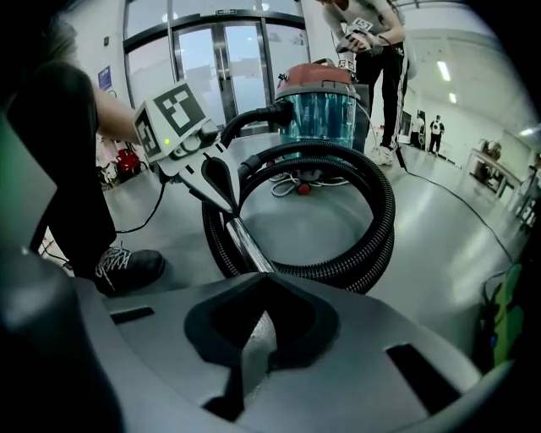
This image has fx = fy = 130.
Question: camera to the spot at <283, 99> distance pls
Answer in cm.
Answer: roughly 34.3 cm

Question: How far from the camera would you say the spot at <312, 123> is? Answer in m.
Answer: roughly 0.348 m

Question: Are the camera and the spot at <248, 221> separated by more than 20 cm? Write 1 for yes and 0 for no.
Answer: 1

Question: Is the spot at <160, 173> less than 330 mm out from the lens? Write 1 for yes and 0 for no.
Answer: 1

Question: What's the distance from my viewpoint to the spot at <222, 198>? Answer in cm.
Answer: roughly 18.0 cm

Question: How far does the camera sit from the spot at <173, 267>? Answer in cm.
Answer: roughly 24.5 cm

